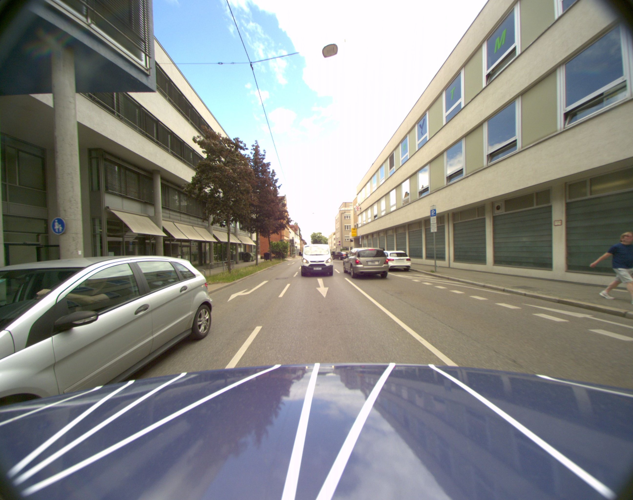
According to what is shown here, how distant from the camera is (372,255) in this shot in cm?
1103

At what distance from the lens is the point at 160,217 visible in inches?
566

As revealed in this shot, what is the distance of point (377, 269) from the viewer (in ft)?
35.8

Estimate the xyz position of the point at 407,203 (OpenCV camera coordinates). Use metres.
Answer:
(8.41, -4.61, 20.70)

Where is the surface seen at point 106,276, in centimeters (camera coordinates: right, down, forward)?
(-247, 28, 260)

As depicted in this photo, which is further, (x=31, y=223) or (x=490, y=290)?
(x=31, y=223)

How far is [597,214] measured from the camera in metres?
7.57

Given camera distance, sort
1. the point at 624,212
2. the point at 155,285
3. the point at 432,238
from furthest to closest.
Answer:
the point at 432,238
the point at 624,212
the point at 155,285

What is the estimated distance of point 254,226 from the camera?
71.8 feet

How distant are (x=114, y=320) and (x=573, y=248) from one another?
1330cm

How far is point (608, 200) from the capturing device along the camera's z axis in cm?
726

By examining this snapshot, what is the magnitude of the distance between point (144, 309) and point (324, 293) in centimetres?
640

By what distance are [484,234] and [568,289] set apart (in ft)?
17.7

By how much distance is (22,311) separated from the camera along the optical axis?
2.82 m

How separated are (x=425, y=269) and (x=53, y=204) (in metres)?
21.9

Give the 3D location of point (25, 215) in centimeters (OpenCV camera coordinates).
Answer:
(-1344, -170, 1020)

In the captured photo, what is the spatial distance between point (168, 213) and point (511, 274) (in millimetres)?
21467

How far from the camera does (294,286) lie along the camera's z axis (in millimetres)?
10537

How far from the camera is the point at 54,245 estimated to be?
36.6 ft

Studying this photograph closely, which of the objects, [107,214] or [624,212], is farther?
[107,214]

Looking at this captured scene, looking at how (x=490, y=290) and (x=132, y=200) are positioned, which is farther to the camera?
(x=132, y=200)

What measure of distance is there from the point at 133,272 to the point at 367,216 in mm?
35458

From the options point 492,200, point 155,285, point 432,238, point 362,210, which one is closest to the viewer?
point 155,285
